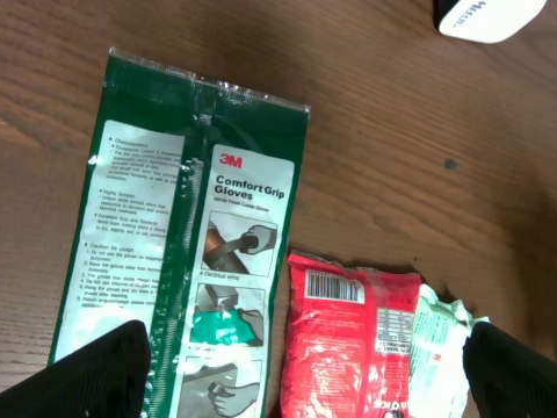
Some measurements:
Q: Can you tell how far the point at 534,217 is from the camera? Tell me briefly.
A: From the lens, the point at 534,217 is about 14.5 in away.
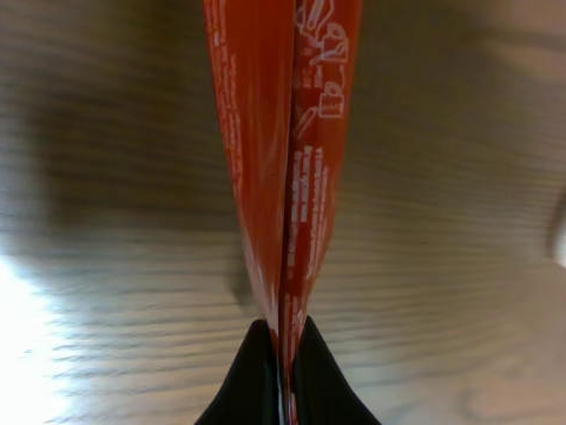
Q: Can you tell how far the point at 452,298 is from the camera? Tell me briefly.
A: From the lens, the point at 452,298 is about 8.0 in away.
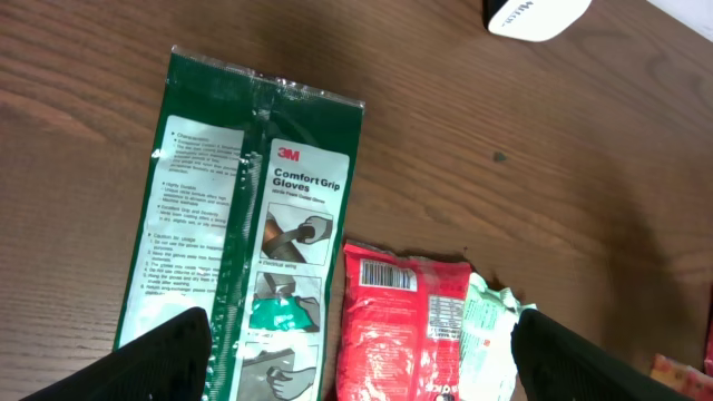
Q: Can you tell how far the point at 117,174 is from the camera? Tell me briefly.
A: From the lens, the point at 117,174 is about 9.2 in away.
